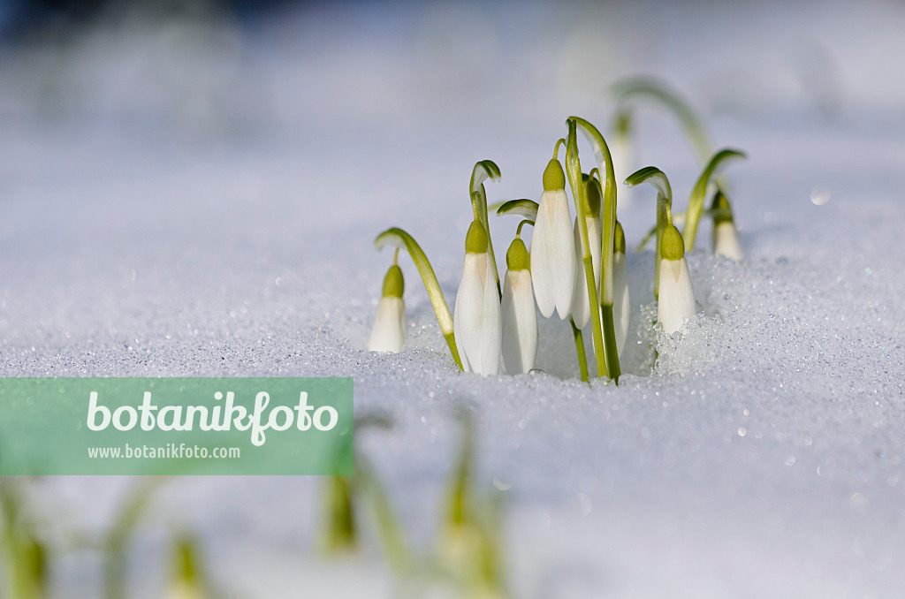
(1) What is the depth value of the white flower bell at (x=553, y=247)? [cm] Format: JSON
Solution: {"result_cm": 20.7}
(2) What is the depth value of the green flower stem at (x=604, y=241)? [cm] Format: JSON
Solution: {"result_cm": 21.0}
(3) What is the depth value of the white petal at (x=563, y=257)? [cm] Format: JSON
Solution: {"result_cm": 20.7}
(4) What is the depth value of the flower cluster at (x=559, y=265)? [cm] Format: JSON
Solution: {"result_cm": 20.7}
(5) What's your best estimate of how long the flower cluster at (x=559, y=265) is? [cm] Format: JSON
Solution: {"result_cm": 6.7}
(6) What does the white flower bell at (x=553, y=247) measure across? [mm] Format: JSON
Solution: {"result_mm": 7}
